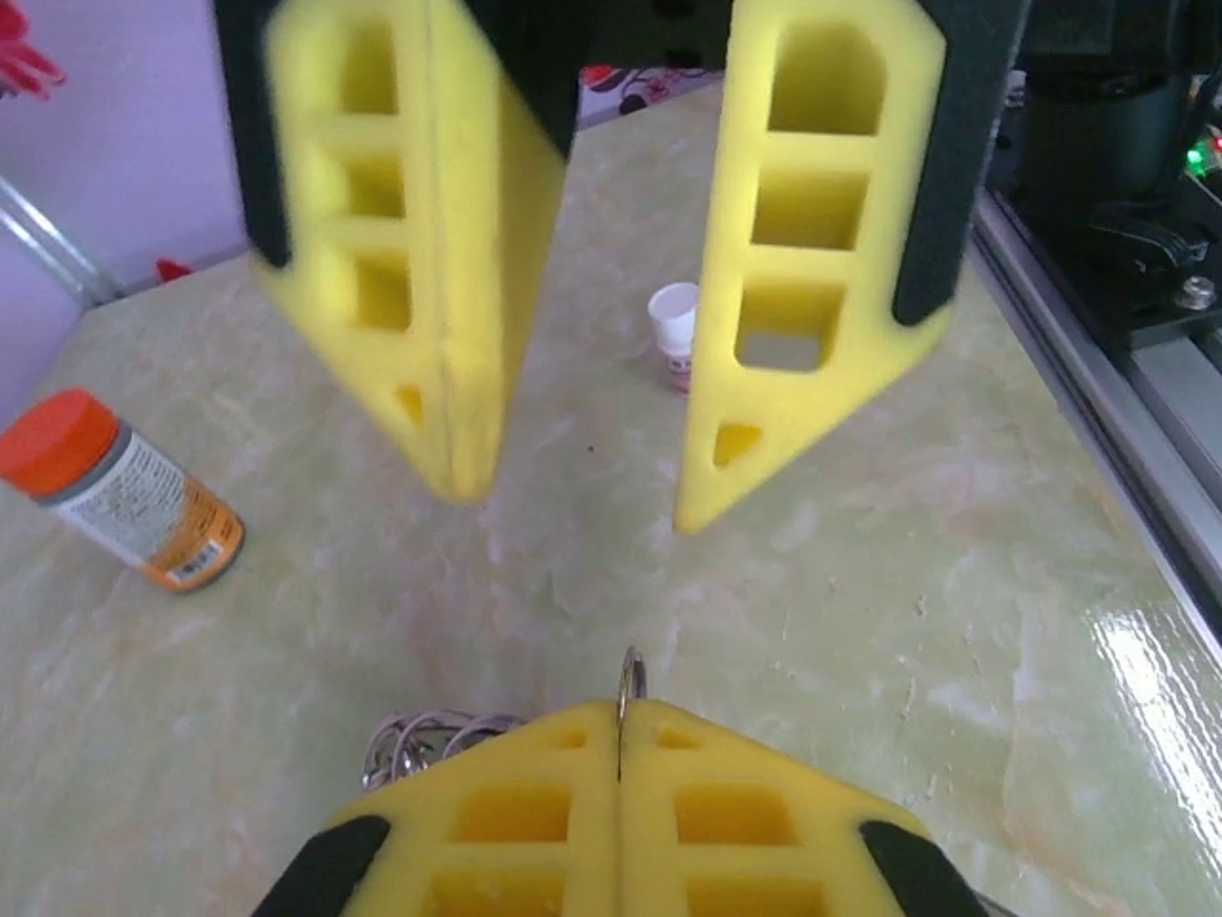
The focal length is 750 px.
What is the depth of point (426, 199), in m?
0.082
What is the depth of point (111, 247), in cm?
72.0
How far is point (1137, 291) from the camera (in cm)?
30.8
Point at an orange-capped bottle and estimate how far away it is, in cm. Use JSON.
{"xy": [69, 453], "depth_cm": 33.0}
